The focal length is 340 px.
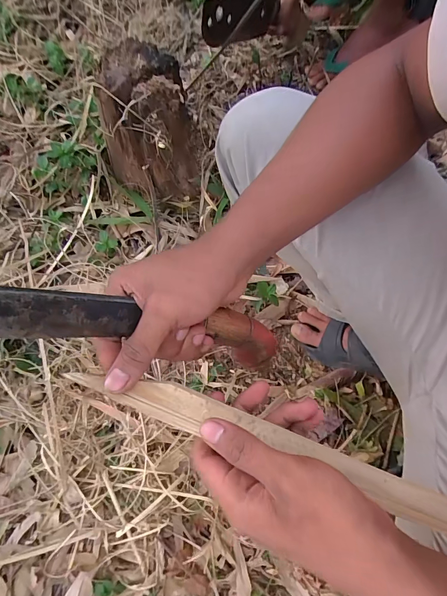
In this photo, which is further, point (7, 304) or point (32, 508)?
point (32, 508)

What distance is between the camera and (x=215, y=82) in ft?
2.452

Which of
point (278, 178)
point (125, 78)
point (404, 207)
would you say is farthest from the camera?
point (125, 78)

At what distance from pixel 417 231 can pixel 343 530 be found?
0.295m

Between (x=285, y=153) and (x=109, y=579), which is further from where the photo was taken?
(x=109, y=579)

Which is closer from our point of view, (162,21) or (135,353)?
(135,353)

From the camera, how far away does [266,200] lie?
252 mm

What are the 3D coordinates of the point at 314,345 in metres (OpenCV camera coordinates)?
(0.159, 0.083, 0.597)

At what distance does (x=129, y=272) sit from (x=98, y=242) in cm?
44.8

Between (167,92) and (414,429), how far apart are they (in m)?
0.553

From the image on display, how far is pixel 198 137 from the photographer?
2.250 feet

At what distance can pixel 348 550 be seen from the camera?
16.7 centimetres

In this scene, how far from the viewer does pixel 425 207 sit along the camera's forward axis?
1.180ft

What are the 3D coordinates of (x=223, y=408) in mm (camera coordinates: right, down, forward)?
(0, 78, 240)

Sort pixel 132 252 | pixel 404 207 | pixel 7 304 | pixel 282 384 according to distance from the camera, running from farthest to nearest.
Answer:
1. pixel 132 252
2. pixel 282 384
3. pixel 404 207
4. pixel 7 304

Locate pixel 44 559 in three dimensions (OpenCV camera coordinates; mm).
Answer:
(-268, 391, 509)

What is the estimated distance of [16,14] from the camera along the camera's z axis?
79.4 centimetres

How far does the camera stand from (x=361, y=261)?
1.130 feet

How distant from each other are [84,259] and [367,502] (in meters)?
0.651

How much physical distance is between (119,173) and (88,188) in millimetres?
68

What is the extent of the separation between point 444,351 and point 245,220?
25.6 centimetres

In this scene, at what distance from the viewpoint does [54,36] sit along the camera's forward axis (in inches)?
32.89

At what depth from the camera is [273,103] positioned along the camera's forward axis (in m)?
0.342
